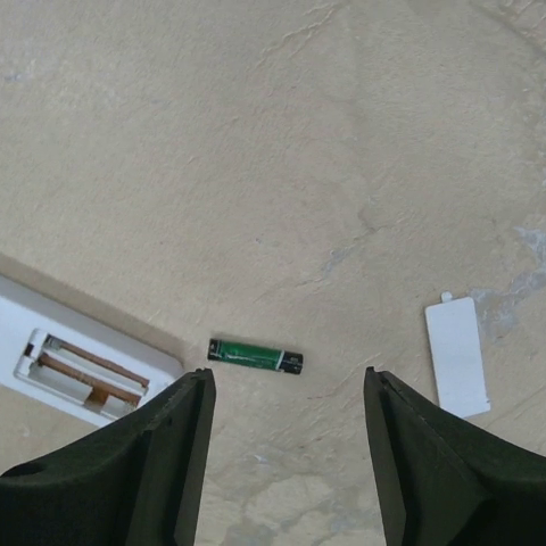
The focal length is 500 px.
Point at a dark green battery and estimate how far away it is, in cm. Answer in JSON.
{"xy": [238, 353], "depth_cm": 22.6}
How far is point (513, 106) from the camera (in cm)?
21.7
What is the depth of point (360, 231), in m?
0.222
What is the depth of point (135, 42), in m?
0.196
